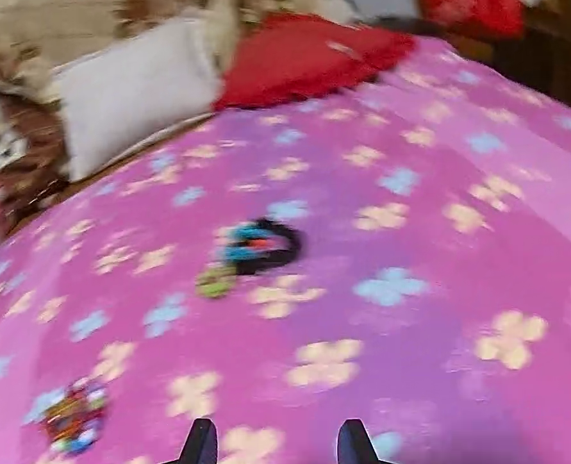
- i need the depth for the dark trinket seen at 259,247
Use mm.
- 329 millimetres.
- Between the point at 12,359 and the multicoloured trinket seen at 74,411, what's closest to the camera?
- The multicoloured trinket seen at 74,411.
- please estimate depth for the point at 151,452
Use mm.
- 216 millimetres.
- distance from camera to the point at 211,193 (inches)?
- 19 inches.
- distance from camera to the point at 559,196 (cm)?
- 29 centimetres.
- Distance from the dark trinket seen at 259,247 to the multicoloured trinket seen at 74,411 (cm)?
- 20 centimetres.
